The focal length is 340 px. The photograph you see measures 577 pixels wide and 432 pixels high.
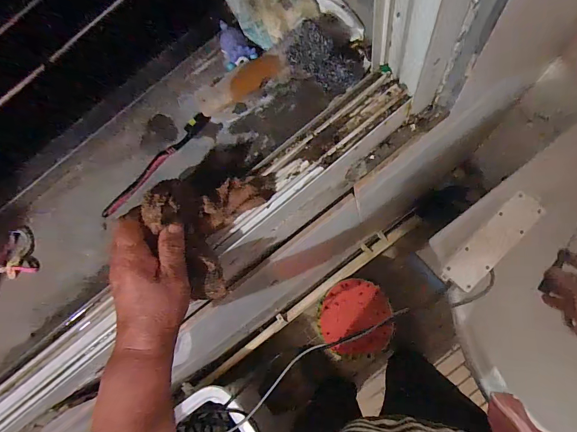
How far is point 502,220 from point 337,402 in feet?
2.83

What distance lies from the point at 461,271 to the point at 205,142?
0.40 m

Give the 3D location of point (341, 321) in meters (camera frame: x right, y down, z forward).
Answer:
(0.169, 0.335, 1.046)

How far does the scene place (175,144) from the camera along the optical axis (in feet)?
1.49

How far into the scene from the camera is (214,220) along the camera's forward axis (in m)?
0.38

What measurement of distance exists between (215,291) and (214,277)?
0.02 m

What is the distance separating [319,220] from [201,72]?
23.4 centimetres

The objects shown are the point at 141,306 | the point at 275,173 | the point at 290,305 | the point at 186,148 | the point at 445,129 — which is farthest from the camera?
the point at 290,305

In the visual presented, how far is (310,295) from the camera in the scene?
3.260 feet

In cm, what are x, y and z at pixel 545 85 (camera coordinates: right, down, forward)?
(47.3, -24.0, 60.5)

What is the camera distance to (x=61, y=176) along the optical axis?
1.470ft

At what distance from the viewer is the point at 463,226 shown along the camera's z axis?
0.52m

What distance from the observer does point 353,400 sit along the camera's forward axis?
1.07m

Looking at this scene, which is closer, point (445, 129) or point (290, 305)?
point (445, 129)

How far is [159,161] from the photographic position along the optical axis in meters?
0.44

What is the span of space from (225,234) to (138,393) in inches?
6.73

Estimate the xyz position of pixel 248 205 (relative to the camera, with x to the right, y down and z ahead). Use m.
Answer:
(-0.043, -0.010, 0.387)

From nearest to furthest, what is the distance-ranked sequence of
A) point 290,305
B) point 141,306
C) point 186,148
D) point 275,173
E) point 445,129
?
point 141,306, point 275,173, point 186,148, point 445,129, point 290,305

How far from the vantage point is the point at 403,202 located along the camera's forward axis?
3.146 feet

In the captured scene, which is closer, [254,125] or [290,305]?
[254,125]

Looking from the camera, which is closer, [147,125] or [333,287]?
[147,125]

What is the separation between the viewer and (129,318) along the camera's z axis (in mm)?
322

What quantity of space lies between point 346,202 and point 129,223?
25.1 centimetres
